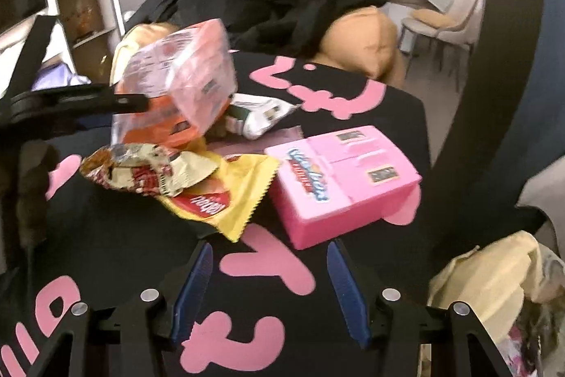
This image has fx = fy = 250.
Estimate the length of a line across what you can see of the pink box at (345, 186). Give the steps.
Actual span ≈ 8.0 cm
Opposite edges: (326, 134), (360, 226)
Span in pixels = √((360 - 326)² + (226 - 134)²) = 98 px
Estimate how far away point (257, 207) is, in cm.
21.3
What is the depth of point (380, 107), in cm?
33.2
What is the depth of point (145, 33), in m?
0.530
